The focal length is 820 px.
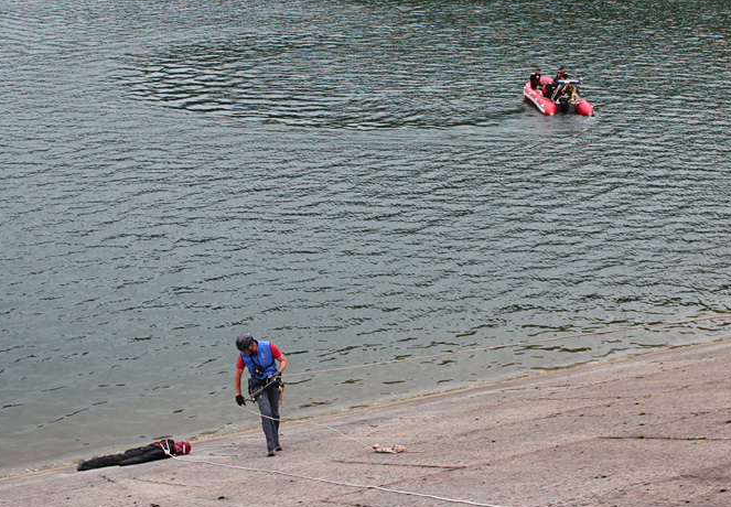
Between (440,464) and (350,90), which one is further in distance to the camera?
(350,90)

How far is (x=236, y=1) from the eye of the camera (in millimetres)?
62997

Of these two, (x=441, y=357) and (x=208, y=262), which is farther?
(x=208, y=262)

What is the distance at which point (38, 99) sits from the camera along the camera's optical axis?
40.3 metres

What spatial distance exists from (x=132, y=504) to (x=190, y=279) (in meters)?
12.4

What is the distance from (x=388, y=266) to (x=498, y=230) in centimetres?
460

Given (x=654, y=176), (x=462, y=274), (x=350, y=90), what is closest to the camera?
(x=462, y=274)

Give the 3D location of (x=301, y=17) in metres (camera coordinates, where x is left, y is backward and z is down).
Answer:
(4.61, -58.98, -17.08)

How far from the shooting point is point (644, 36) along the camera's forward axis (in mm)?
55313

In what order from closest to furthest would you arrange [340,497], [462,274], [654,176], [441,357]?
[340,497] < [441,357] < [462,274] < [654,176]

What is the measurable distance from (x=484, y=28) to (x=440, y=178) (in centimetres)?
2880

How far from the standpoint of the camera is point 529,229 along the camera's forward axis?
2745 centimetres

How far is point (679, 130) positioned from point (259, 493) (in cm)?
3166

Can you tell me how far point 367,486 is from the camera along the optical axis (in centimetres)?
1173

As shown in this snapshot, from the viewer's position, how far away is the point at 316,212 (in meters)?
28.7

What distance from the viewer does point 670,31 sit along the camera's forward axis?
56.8 meters

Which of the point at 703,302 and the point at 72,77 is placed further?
the point at 72,77

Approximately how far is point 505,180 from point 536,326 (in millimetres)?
11025

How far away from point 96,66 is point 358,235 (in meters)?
26.3

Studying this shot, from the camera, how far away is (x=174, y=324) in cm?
2179

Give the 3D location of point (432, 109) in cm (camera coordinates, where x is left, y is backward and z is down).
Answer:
(-330, -4001, -705)

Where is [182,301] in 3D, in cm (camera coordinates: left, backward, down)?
(506, -2283, 132)

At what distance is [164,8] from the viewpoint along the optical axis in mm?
60215
